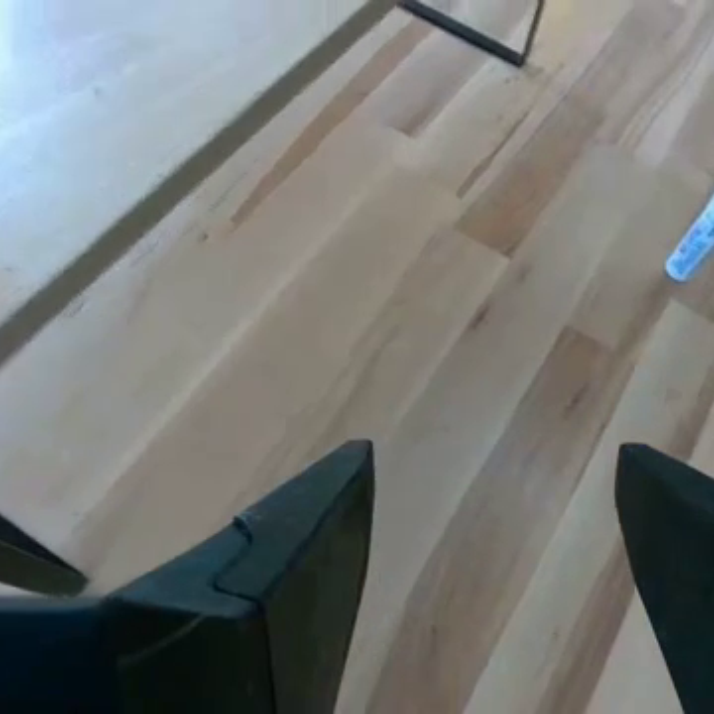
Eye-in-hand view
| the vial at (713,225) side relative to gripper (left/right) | right |
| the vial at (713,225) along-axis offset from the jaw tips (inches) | 9.4 |
